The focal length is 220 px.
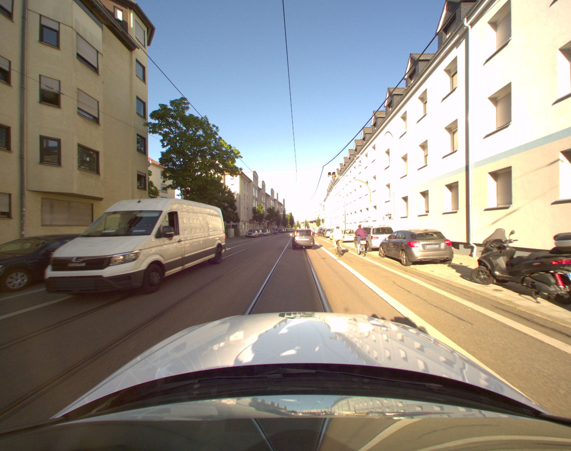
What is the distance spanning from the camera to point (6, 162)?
9.48 m

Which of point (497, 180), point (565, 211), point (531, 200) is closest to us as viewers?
point (565, 211)

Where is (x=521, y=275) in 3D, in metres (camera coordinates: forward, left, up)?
(4.71, -5.18, -1.08)

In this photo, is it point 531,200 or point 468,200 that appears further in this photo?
point 468,200

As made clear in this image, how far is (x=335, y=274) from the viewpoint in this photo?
7360mm

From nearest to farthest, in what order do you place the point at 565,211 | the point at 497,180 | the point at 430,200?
1. the point at 565,211
2. the point at 497,180
3. the point at 430,200

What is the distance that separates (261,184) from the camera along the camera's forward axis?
64765 mm

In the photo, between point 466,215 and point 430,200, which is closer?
point 466,215

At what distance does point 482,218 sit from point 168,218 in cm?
1221

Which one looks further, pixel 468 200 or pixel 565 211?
pixel 468 200

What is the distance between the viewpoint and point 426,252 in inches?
323

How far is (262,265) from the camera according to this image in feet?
30.4

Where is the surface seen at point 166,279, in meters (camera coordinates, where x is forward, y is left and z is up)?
(5.99, 3.14, -1.42)

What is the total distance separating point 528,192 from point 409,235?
3.99 meters

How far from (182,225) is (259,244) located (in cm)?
1588

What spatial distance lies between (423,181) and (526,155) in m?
6.40

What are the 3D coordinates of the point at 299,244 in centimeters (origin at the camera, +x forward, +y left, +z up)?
(1551, -98, -130)

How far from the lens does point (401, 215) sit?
1694cm

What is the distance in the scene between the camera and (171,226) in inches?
261

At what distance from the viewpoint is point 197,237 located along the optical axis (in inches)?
315

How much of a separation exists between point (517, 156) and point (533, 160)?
0.63 metres

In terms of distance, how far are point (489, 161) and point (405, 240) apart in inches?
191

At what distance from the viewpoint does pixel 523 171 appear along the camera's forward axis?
7.60m
